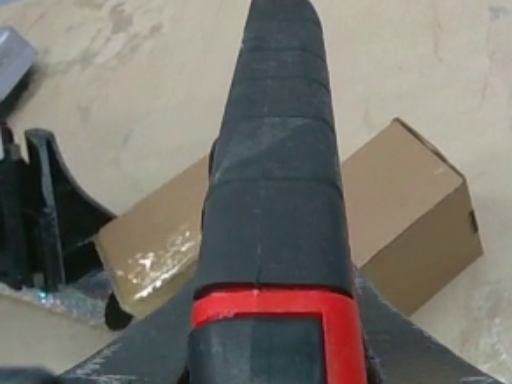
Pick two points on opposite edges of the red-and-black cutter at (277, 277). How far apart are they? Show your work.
True size ≈ 2.0 cm
Edges: (196, 286), (351, 269)
Size in the image = sqrt((351 - 196)^2 + (286 - 269)^2) = 156 px
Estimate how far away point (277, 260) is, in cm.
9.0
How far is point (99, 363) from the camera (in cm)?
8.3
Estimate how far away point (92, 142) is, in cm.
63.2
